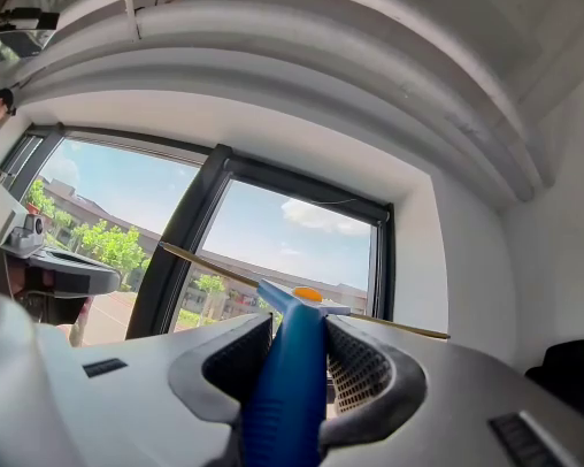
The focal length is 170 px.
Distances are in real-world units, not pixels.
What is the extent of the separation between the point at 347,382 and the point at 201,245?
709 millimetres

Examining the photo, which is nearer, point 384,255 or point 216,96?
point 216,96

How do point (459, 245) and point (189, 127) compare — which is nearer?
point (459, 245)

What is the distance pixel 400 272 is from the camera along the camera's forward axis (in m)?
0.644

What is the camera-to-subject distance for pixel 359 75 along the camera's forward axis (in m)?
0.503

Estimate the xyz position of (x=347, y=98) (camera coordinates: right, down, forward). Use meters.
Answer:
(0.228, -0.570, 0.591)

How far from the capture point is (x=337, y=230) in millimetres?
805

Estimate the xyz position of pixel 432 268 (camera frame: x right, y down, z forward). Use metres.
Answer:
(0.485, 0.124, 0.486)

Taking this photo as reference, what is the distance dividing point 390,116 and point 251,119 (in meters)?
0.600

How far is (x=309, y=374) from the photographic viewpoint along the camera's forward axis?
0.067 meters

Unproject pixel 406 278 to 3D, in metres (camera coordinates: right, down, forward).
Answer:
(0.456, 0.185, 0.599)

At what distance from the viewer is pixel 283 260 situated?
71.4cm

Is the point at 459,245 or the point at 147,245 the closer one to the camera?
the point at 459,245

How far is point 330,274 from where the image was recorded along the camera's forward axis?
2.415 feet

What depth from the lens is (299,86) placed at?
0.586 metres

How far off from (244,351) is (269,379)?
17mm

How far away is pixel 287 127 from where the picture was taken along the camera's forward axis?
59.0 centimetres

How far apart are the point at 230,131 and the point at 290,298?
2.550 ft

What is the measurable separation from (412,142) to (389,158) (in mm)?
267

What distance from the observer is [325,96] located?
605 mm

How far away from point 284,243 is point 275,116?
1.649ft
